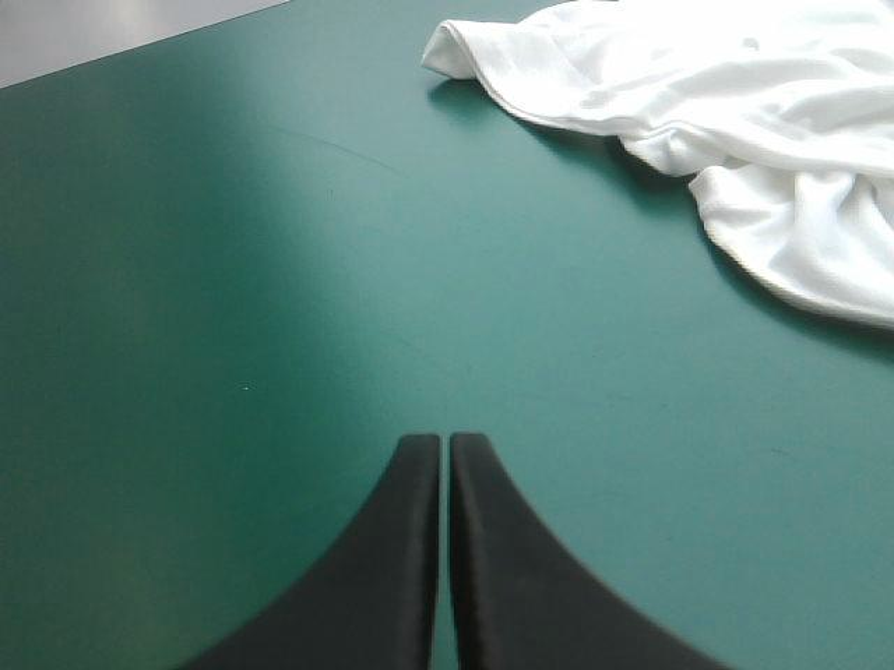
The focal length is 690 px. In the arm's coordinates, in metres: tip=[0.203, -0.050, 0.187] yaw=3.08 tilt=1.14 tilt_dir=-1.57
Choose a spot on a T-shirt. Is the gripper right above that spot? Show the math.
T-shirt: at (727, 110)
Spot straight below the gripper: below the image
Offset right in the image ≈ 0.128 m
Offset up in the image ≈ 0.237 m
Image right, in the arm's axes = (cos(yaw), sin(yaw)) = (cos(3.08), sin(3.08)) = (-0.998, 0.062)
Image up, in the arm's axes = (-sin(yaw), cos(yaw)) = (-0.062, -0.998)
Move = offset right × image right + offset up × image up = 0.128 × (-0.998, 0.062) + 0.237 × (-0.062, -0.998) = (-0.142, -0.229) m
Target = tip + move = (0.203, -0.050) + (-0.142, -0.229) = (0.061, -0.279) m
Length of the move = √((-0.142)² + (-0.229)²) = 0.269 m
Lined up (within 0.02 m)? 0.269 ≥ 0.02, so no
